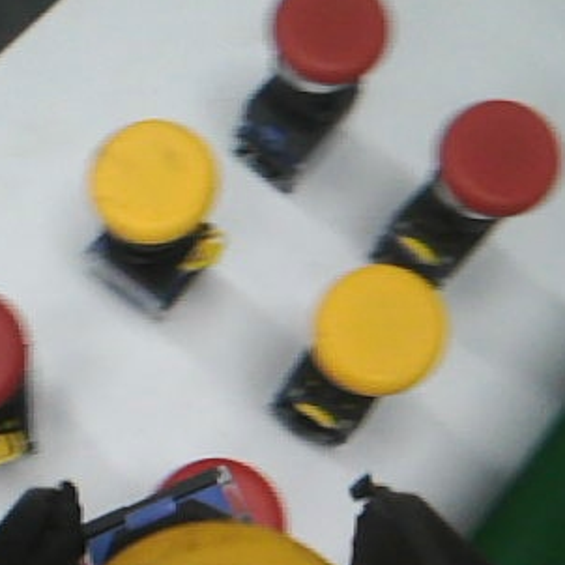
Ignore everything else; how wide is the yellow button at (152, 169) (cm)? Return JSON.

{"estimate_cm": 3.7}

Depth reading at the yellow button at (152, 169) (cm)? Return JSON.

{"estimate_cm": 26.4}

